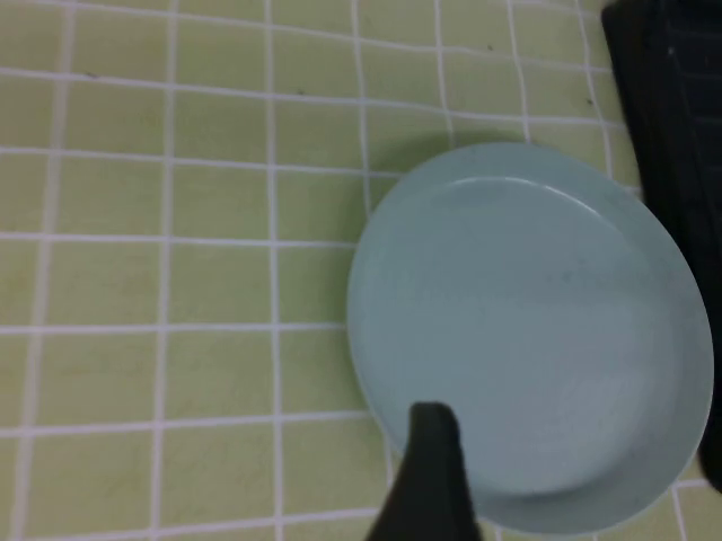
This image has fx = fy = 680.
Question: Is the blue plate at pixel (530, 339) at less than 74 centimetres from the camera?
Answer: yes

Question: How far does point (423, 105) lie from the point of view of this shot, in centimeters?
Answer: around 40.0 centimetres

Question: From where this photo was taken, how far away is point (607, 85), in centimeters?
Answer: around 44.2 centimetres

Question: Estimate how far from the lens point (455, 117) is. (Unit: centimeters)
Answer: around 40.2 centimetres

Question: Next, the distance between the blue plate at pixel (530, 339) and point (455, 117). (Unit: centimeters)
Answer: around 13.9 centimetres

Question: What's the depth to point (64, 203), in centimeters?
Answer: around 32.1 centimetres

Question: I want to know how far point (482, 393) is from the camera. (Unit: centimeters)
Answer: around 33.9 centimetres

